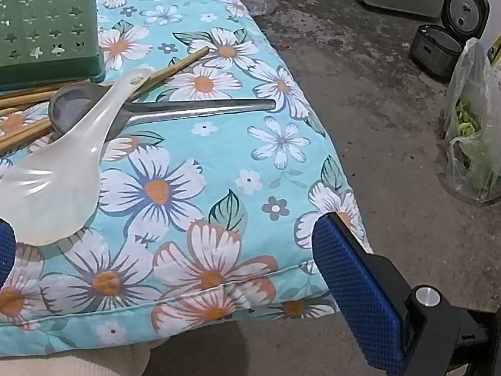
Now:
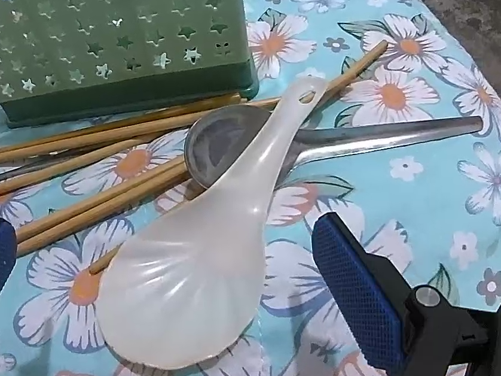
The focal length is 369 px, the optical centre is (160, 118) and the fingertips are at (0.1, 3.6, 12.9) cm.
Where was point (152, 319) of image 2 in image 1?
[24, 218]
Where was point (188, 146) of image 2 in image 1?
[50, 110]
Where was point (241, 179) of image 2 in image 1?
[84, 131]
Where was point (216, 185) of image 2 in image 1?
[67, 135]
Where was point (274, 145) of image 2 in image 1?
[108, 110]
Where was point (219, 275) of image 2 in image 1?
[68, 190]
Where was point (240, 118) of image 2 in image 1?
[86, 91]
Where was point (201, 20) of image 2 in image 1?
[66, 25]
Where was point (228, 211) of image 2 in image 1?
[74, 151]
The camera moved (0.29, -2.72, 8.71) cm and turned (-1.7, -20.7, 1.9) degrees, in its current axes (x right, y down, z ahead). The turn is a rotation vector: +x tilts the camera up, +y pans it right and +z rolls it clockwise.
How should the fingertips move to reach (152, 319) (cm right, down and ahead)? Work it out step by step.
In image 1: (24, 218)
Lens distortion: too large to triangulate
Estimated depth ≈ 13.3 cm
Right of the camera ≈ -0.3 cm
Down from the camera ≈ 8.1 cm
Offset = (right, down, depth) − fingertips = (-0.3, 8.1, 13.3) − (0.1, 3.6, 12.9) = (-0.4, 4.5, 0.4) cm
Between the fingers? no
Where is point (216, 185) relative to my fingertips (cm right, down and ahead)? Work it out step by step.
In image 1: (67, 135)
Lens distortion: small
With the camera's turn undone = (67, 135) rotated by (1.7, 20.7, -1.9) degrees = (203, 124)
Shift in y = 124 − 185 = -61 px
Pixels from centre = 124 − 118 = 6 px
Depth = (focal length × move down − pixels from centre × move ahead) ÷ shift = (369 × (-2.72) − 6 × 8.71) ÷ (-61) = (-1003.68 − 52.26) ÷ (-61) = -1055.94 ÷ (-61) = 17.3 cm
Right of the camera = (x − centre x) × depth ÷ focal length = (216 − 160) × 17.3 ÷ 369 = 2.6 cm
Down from the camera = (y − centre y) × depth ÷ focal length = (185 − 118) × 17.3 ÷ 369 = 3.1 cm
Offset = (right, down, depth) − fingertips = (2.6, 3.1, 17.3) − (0.1, 3.6, 12.9) = (2.5, -0.5, 4.4) cm
Between the fingers? no
